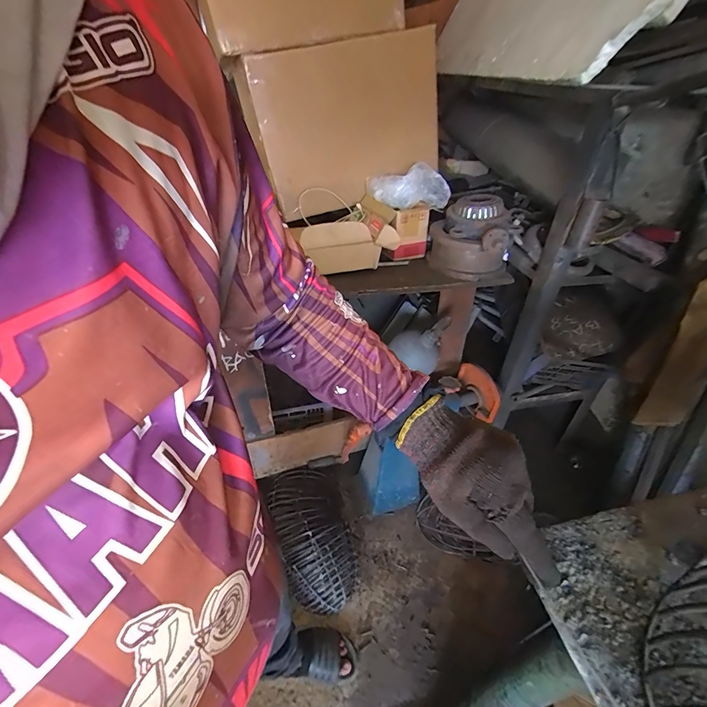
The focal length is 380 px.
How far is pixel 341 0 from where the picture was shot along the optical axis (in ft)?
3.390

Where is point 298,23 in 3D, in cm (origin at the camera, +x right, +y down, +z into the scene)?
(-16.5, -98.8, 112.5)

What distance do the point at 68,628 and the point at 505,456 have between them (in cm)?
30.7

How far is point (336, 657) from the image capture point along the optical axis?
0.951m

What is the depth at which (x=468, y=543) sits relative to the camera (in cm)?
117.3

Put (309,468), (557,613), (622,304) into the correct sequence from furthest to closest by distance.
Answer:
1. (309,468)
2. (622,304)
3. (557,613)

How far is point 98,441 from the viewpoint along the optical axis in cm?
16.9

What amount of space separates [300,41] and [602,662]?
1509 millimetres

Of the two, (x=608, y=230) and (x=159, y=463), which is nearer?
(x=159, y=463)

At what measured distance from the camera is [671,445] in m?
1.041

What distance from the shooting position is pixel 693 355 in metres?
0.859

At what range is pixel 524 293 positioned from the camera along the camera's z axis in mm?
1270

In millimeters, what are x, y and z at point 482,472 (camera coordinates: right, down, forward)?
(109, 101, 317)

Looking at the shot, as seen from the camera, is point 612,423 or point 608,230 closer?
point 608,230

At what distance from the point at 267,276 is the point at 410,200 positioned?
2.935ft

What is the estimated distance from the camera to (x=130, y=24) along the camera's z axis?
15.7 centimetres

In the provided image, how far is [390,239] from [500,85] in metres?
0.594

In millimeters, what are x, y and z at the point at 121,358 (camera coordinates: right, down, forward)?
(-102, 2, 165)

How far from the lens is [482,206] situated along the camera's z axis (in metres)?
0.972

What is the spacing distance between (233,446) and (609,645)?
0.310m

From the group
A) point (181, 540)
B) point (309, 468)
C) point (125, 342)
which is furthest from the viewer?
point (309, 468)

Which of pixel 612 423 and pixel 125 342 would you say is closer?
pixel 125 342

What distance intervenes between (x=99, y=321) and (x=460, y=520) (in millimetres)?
312
